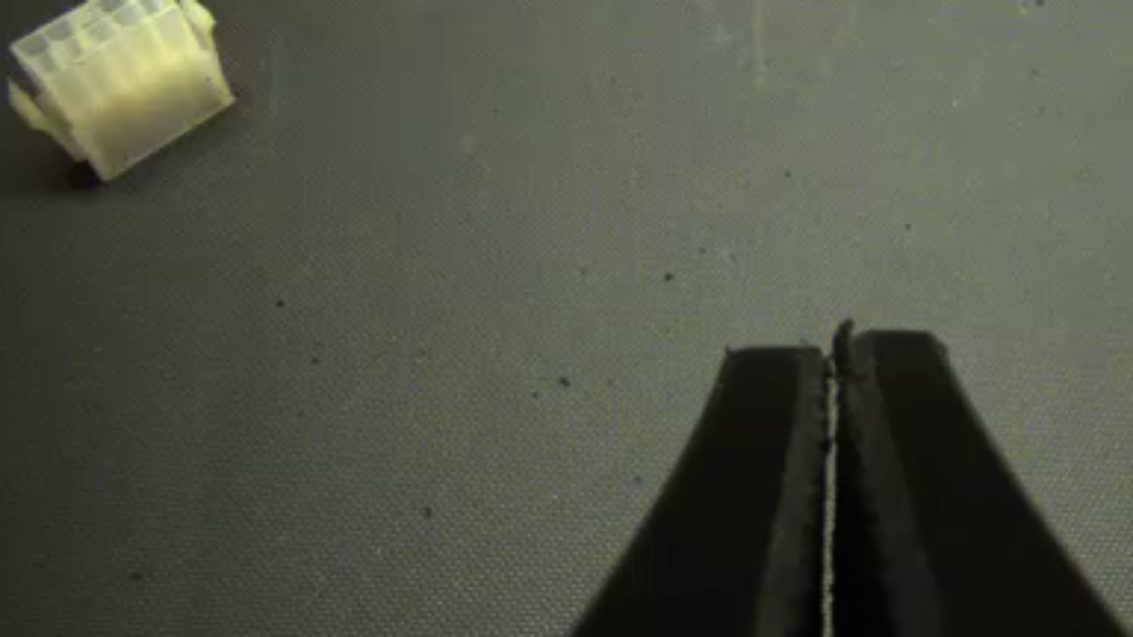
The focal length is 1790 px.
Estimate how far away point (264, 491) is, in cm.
28.2
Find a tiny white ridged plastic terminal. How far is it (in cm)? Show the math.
Pixel: (119, 75)
Edge pixels: (36, 129), (213, 18)
Apparent size = √((213 − 36)² + (129 − 18)²) = 209 px
Real size ≈ 3.6 cm
Distance from the camera = focal length × real size ÷ apparent size = 1790 × 3.6 ÷ 209 = 30.8 cm
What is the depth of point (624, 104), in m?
0.336
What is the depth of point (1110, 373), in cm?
31.0
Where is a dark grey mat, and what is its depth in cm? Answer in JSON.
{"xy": [615, 92], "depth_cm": 33.7}
